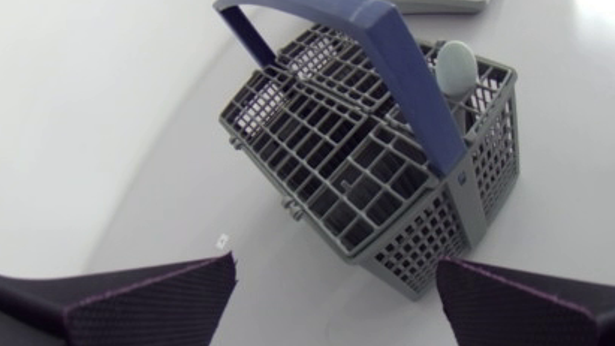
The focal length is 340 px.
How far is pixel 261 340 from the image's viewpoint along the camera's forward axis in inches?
11.89

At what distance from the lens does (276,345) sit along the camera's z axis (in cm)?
29.1

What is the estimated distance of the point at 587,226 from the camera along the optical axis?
193 millimetres

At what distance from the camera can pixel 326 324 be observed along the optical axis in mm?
277

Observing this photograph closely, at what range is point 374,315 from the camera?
0.847ft

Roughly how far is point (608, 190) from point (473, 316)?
0.765 feet

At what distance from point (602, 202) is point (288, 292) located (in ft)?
0.970

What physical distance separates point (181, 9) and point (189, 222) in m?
0.506

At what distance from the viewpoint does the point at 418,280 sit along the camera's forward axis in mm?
222

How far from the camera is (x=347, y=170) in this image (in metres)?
0.196

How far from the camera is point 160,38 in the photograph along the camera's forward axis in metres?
0.660

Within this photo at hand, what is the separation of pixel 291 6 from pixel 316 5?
0.063 ft

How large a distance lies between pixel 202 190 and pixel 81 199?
1.094 feet

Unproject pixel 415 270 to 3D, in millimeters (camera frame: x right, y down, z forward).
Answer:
(70, 65, 209)

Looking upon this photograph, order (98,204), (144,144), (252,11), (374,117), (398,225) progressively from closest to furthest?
(398,225)
(374,117)
(98,204)
(144,144)
(252,11)

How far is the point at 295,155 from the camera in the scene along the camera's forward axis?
0.741 ft

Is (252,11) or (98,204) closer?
(98,204)

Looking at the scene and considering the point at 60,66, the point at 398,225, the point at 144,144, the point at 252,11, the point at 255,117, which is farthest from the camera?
the point at 252,11

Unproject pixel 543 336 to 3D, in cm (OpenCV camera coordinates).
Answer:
(4.1, 2.9, 4.4)

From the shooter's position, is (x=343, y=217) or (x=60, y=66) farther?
(x=60, y=66)

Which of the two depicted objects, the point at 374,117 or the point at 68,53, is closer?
the point at 374,117

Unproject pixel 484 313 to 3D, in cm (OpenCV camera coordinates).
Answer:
(4.2, 3.4, 6.9)

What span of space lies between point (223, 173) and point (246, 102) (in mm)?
204
